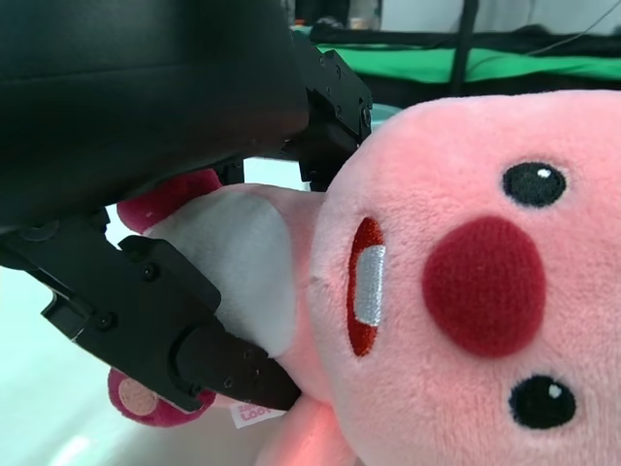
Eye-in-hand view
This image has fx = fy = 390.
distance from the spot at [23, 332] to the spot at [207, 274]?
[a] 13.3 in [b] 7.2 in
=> [b] 7.2 in
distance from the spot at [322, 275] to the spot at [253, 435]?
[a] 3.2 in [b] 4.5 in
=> [b] 4.5 in
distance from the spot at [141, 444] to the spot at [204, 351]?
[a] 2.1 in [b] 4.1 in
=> [b] 4.1 in
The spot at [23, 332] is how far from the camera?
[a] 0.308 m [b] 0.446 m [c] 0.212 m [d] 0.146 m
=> [c] 0.212 m
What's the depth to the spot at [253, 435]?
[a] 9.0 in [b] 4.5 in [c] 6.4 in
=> [c] 6.4 in
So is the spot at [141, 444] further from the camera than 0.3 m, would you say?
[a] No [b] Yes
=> [a] No
